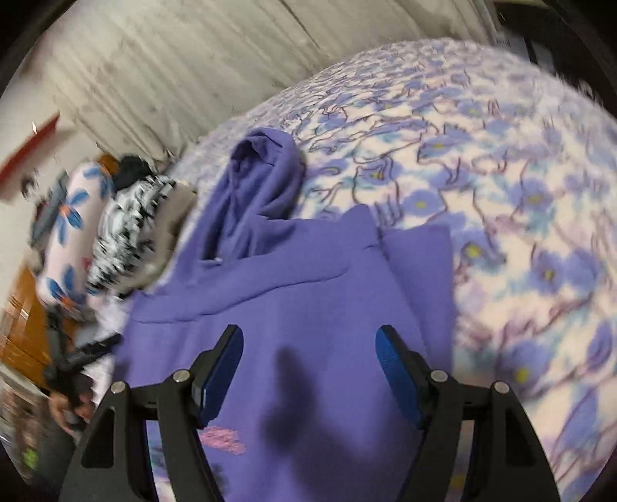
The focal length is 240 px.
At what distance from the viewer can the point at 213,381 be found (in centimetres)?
7.0

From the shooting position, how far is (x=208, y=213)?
39.0cm

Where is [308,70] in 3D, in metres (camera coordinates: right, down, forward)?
(-0.005, -0.957, 0.871)

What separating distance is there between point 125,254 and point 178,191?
209 millimetres

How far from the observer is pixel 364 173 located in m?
0.273

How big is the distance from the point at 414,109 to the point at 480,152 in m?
0.159

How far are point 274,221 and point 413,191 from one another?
0.512 ft

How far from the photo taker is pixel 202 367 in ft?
0.242

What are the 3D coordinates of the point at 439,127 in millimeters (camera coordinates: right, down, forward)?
(179, -190, 247)

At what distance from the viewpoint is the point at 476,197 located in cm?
17.9

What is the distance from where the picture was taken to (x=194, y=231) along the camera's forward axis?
38.1cm

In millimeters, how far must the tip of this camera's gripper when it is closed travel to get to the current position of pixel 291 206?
213

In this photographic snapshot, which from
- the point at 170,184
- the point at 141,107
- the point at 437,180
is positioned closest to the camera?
the point at 437,180

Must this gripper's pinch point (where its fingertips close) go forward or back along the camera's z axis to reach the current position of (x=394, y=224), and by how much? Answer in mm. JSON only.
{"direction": "forward", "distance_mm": 86}

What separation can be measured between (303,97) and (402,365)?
75.4 cm

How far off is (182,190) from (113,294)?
460 millimetres

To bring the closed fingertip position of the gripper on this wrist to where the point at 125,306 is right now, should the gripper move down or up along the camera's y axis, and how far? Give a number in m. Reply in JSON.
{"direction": "down", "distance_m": 0.072}

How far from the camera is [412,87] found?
1.099ft

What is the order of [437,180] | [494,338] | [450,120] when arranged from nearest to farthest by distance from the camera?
[494,338] → [437,180] → [450,120]

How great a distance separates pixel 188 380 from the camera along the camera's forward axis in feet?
0.218

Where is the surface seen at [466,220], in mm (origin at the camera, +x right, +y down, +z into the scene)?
(141, -41, 175)

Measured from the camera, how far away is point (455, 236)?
0.174 m

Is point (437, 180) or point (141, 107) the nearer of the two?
point (437, 180)

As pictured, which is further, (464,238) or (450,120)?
(450,120)

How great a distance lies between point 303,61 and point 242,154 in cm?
92.3

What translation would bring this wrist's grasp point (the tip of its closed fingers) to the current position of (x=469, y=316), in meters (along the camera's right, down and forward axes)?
(0.112, -0.001, 0.007)

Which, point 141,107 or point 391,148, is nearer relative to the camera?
point 391,148
